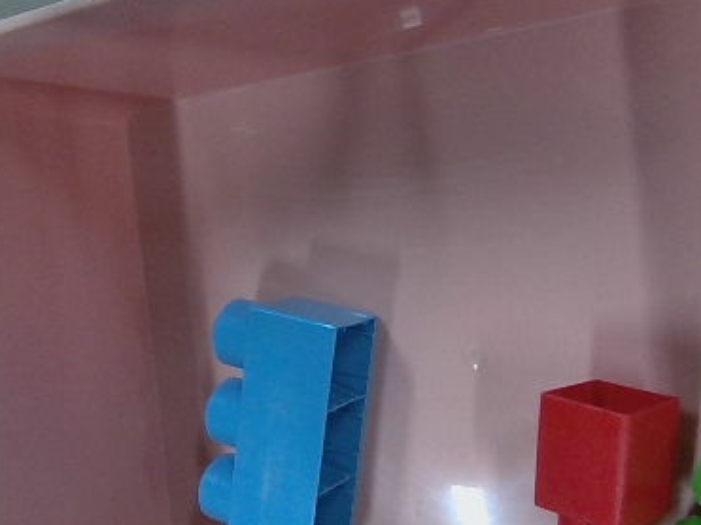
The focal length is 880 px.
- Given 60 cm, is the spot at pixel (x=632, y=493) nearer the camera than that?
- yes
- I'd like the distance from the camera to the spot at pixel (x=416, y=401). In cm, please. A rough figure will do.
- 32 cm
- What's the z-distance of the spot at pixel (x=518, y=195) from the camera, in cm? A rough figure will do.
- 30 cm
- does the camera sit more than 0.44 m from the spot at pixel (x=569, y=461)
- no
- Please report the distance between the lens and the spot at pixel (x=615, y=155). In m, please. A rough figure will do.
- 0.29 m
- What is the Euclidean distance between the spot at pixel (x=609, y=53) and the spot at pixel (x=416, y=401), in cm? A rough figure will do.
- 14 cm
